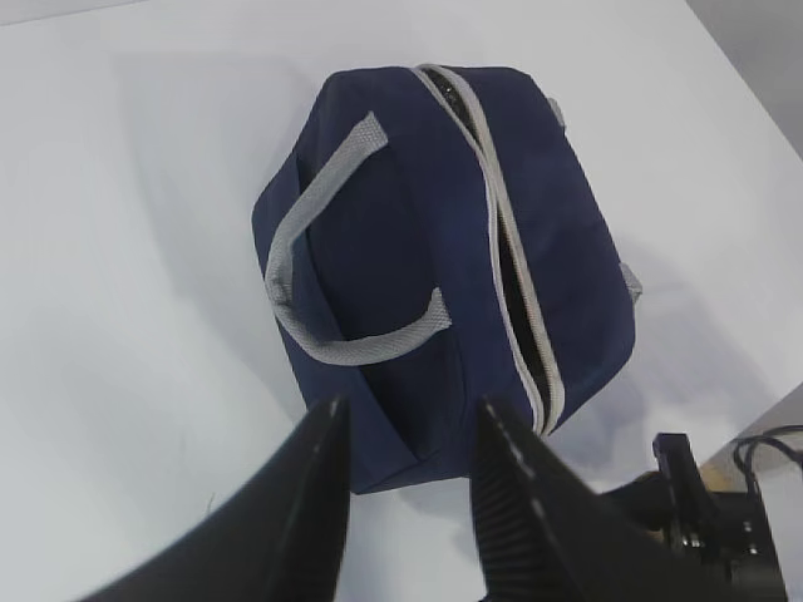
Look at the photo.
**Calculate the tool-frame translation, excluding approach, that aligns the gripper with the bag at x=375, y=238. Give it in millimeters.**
18 left, 27 down

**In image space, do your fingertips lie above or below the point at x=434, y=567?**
above

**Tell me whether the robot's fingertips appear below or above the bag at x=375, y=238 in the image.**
below

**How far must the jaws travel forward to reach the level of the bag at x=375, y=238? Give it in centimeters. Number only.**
22.3

